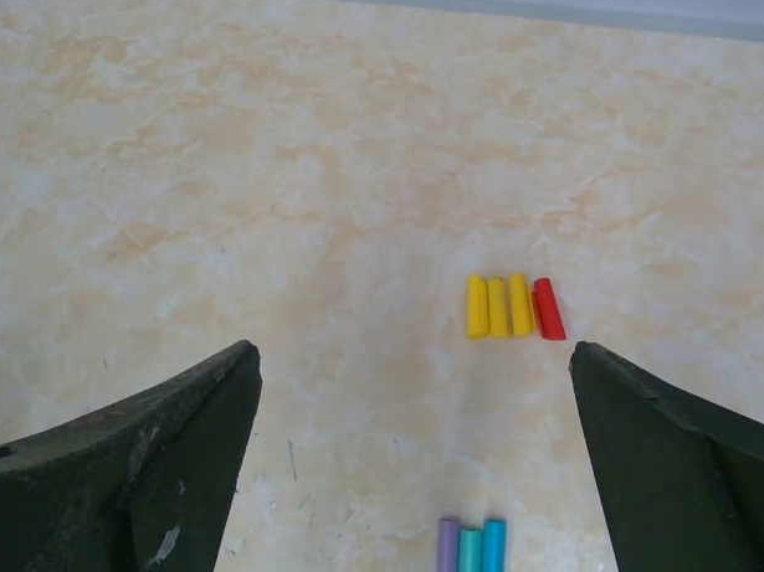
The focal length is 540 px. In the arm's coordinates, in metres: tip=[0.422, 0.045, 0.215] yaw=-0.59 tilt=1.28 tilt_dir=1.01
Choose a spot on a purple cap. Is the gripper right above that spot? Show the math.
Purple cap: at (451, 522)
Spot straight below the gripper: (455, 438)
Gap right in the picture ≈ -0.003 m
Gap up in the picture ≈ -0.048 m
Picture right, in the arm's axes = (cos(yaw), sin(yaw)) = (cos(-0.59), sin(-0.59)) = (0.831, -0.556)
Picture up, in the arm's axes = (-sin(yaw), cos(yaw)) = (0.556, 0.831)
Move = gap right × picture right + gap up × picture up = -0.003 × (0.831, -0.556) + (-0.048) × (0.556, 0.831) = (-0.029, -0.038) m
New position = tip + move = (0.422, 0.045) + (-0.029, -0.038) = (0.393, 0.007) m
Distance to move = √((-0.029)² + (-0.038)²) = 0.048 m
Lined up (within 0.02 m)? 0.048 ≥ 0.02, so no
